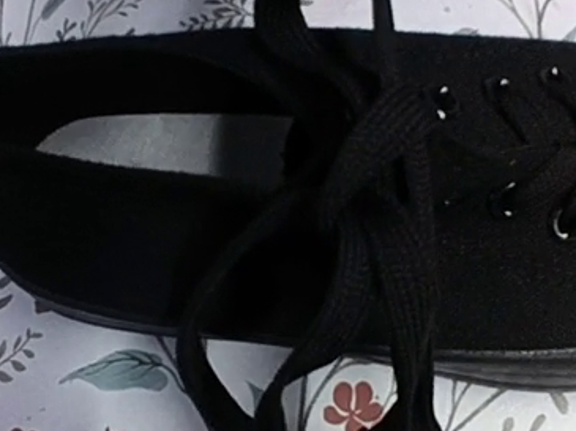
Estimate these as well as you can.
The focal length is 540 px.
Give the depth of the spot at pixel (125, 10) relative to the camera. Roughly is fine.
7 inches

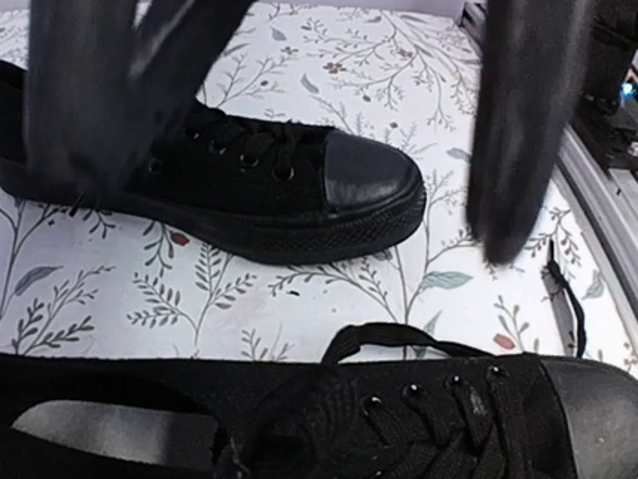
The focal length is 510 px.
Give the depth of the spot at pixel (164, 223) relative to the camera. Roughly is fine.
10 inches

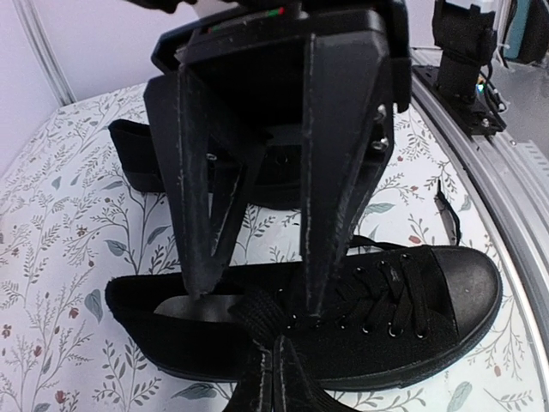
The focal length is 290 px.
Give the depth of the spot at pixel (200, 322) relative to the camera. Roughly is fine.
6 inches

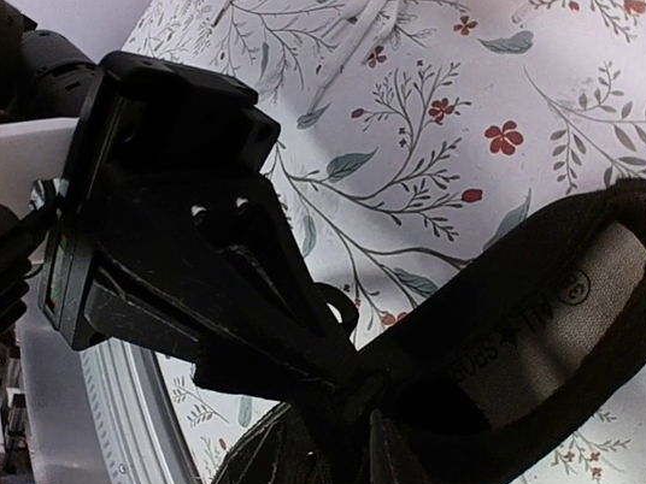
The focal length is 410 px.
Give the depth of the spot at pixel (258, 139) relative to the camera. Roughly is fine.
5 inches

